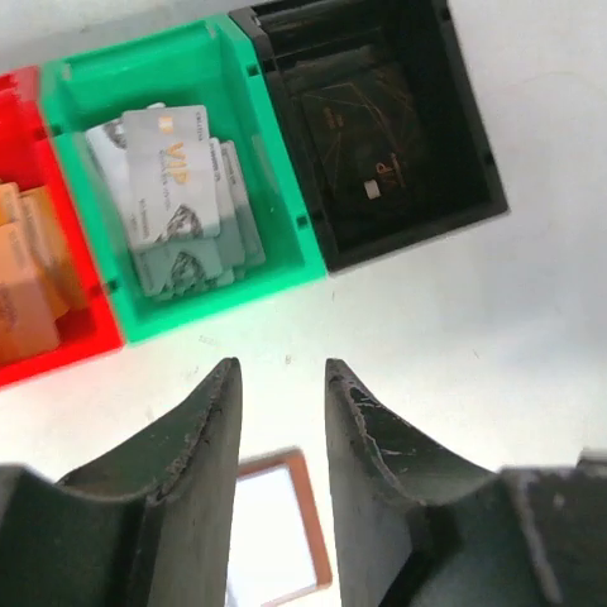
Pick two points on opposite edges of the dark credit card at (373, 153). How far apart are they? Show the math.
Actual size ≈ 10.0 cm
Edge pixels: (348, 74), (394, 215)
Size in the image = sqrt((394 - 348)^2 + (215 - 74)^2) = 148 px
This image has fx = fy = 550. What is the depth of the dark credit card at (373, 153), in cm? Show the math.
Depth = focal length * actual size / size in the image = 550 * 10.0 / 148 = 37.2 cm
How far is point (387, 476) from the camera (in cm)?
7.0
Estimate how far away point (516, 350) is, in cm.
41.6
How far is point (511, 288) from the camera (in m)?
0.413
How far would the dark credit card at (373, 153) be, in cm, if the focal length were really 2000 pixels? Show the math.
Depth = focal length * actual size / size in the image = 2000 * 10.0 / 148 = 135.1 cm
